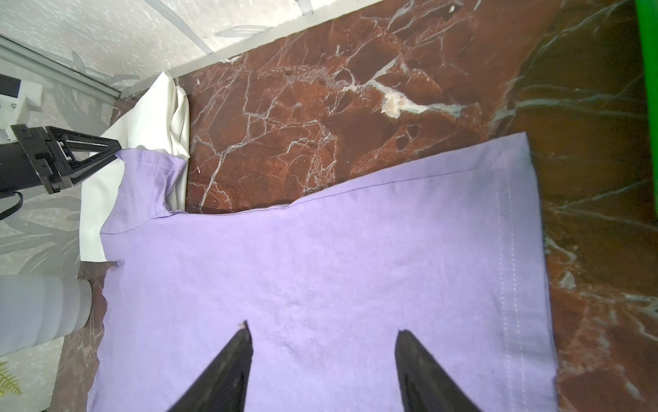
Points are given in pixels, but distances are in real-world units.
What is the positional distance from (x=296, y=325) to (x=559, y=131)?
0.788 feet

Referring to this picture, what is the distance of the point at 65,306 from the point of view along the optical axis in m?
0.424

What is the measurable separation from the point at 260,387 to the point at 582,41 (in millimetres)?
358

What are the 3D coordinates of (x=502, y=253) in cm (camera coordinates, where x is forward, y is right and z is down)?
(15.1, 11.9, 2.8)

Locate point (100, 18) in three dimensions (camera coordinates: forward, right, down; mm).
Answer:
(366, -347, -280)

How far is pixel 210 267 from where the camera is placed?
29.3cm

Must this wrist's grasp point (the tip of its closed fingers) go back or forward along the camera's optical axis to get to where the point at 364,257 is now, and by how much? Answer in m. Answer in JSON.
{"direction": "forward", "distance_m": 0.103}

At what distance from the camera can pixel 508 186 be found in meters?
0.153

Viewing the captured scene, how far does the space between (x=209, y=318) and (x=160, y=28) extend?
0.418 m

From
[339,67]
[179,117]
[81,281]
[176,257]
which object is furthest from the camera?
[81,281]

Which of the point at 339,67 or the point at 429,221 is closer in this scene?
the point at 429,221

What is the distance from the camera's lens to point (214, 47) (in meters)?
0.386

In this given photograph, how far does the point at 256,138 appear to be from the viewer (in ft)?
0.936

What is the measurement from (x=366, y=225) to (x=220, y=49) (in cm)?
38.2

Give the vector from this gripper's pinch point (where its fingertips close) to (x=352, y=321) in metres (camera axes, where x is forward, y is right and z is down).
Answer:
(0.100, 0.028, 0.039)

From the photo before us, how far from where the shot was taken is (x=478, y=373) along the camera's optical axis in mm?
149

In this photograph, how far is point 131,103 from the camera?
50.0cm

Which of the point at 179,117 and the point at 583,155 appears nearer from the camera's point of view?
the point at 583,155

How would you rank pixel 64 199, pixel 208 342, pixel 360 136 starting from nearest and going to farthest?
1. pixel 360 136
2. pixel 208 342
3. pixel 64 199

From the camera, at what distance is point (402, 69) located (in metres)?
0.202

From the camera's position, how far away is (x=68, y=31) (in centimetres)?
40.4

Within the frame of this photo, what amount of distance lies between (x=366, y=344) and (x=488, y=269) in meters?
0.104

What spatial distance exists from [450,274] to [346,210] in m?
0.093

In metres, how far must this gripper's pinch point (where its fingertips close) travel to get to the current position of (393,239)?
0.114

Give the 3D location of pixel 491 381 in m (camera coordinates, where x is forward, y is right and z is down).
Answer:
(0.145, 0.108, 0.102)

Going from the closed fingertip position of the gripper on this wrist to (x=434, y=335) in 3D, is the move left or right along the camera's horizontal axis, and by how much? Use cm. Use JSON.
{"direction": "right", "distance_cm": 8.2}

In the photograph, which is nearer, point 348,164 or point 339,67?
point 348,164
